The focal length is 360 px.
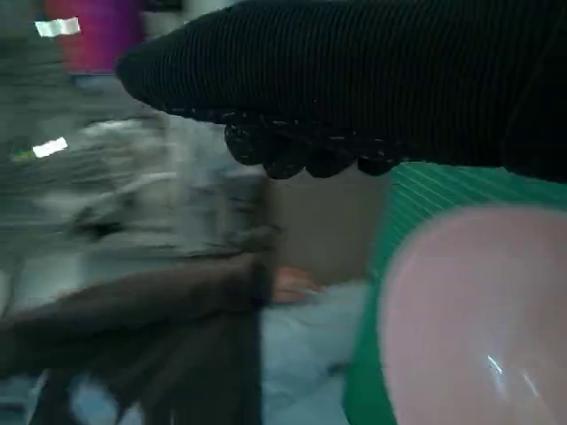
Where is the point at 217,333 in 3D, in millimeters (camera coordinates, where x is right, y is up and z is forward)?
(-100, -188, 548)

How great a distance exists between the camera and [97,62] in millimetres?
1530

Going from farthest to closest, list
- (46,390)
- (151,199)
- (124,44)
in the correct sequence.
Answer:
(151,199) > (124,44) > (46,390)

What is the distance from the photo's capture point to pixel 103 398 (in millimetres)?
483

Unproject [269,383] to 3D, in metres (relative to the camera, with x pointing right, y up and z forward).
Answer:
(-0.021, -0.275, 0.565)

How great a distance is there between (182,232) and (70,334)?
9.855ft

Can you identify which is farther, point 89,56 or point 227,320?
point 89,56

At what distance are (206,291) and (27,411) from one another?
0.27 metres

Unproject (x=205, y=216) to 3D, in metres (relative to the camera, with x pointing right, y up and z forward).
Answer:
(-0.765, -0.053, 3.559)

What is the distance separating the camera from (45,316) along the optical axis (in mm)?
503

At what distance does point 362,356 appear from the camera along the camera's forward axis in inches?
17.84

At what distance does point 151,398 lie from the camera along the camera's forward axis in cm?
49.7

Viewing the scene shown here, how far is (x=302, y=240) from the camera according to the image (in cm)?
254.2

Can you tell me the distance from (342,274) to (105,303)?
1.65 m

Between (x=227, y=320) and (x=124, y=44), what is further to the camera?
(x=124, y=44)

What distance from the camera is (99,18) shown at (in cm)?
138.8

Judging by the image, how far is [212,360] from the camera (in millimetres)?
533

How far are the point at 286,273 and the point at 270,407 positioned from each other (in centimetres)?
21.5

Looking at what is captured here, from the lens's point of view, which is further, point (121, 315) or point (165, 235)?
point (165, 235)

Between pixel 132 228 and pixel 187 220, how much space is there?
1.20 meters

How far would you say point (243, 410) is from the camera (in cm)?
53.2

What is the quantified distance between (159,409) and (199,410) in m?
0.06

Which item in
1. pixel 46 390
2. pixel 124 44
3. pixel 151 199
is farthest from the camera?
pixel 151 199
